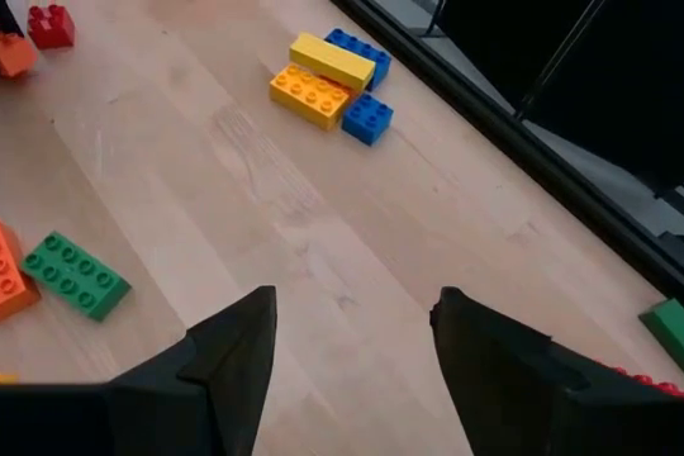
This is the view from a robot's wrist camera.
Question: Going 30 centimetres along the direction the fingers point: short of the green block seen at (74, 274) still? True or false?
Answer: False.

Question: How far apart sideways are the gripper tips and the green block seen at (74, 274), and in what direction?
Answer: Just about 17.4 centimetres to the left.

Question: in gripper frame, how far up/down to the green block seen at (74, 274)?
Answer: Shift 6.7 centimetres down.

